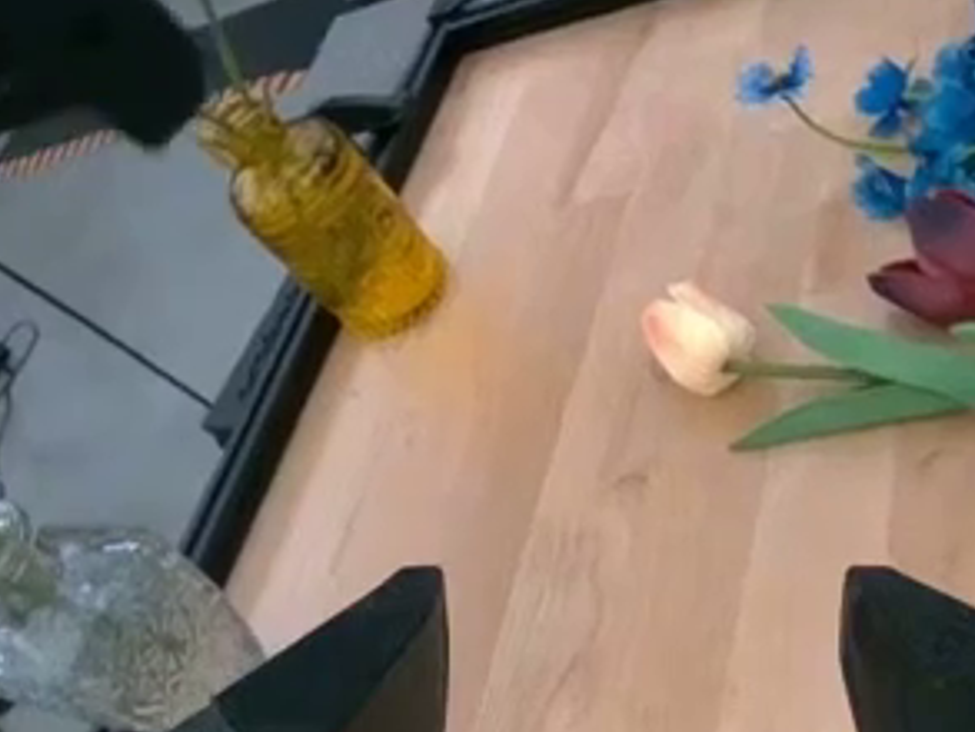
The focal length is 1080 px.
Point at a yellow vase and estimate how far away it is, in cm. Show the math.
Location: (337, 214)
Edge pixels: (270, 255), (369, 160)
Size in the image = √((369 - 270)² + (255 - 160)²) = 137 px
Real size ≈ 6.4 cm
Distance = focal length × real size / size in the image = 1080 × 6.4 / 137 = 50.5 cm
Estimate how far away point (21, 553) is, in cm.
37.7
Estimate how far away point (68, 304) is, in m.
2.747
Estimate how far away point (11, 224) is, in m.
3.238
